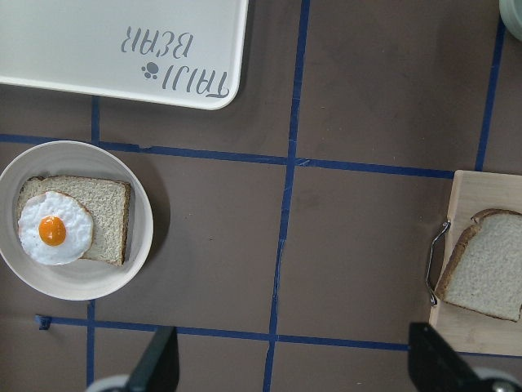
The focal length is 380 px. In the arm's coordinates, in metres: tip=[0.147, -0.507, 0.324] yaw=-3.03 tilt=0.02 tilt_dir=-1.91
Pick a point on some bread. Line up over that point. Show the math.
Bread: pixel (481, 279)
Where the gripper would land: (271, 216)
Gap right in the image ≈ 0.261 m
Gap up in the image ≈ -0.083 m
Image right, in the arm's axes = (cos(yaw), sin(yaw)) = (cos(-3.03), sin(-3.03)) = (-0.994, -0.111)
Image up, in the arm's axes = (-sin(yaw), cos(yaw)) = (0.111, -0.994)
Move = gap right × image right + gap up × image up = 0.261 × (-0.994, -0.111) + (-0.083) × (0.111, -0.994) = (-0.269, 0.054) m
New position = tip + move = (0.147, -0.507) + (-0.269, 0.054) = (-0.122, -0.453) m
Length of the move = √((-0.269)² + 0.054²) = 0.274 m
Lined up before moving (within 0.02 m)? 0.274 ≥ 0.02, so no
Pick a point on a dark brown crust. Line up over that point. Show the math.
Dark brown crust: pixel (481, 216)
Where the gripper would land: (271, 216)
Gap right in the image ≈ 0.258 m
Gap up in the image ≈ -0.003 m
Image right, in the arm's axes = (cos(yaw), sin(yaw)) = (cos(-3.03), sin(-3.03)) = (-0.994, -0.111)
Image up, in the arm's axes = (-sin(yaw), cos(yaw)) = (0.111, -0.994)
Move = gap right × image right + gap up × image up = 0.258 × (-0.994, -0.111) + (-0.003) × (0.111, -0.994) = (-0.257, -0.026) m
New position = tip + move = (0.147, -0.507) + (-0.257, -0.026) = (-0.110, -0.533) m
Length of the move = √((-0.257)² + (-0.026)²) = 0.258 m
Lined up before moving (within 0.02 m)? 0.258 ≥ 0.02, so no
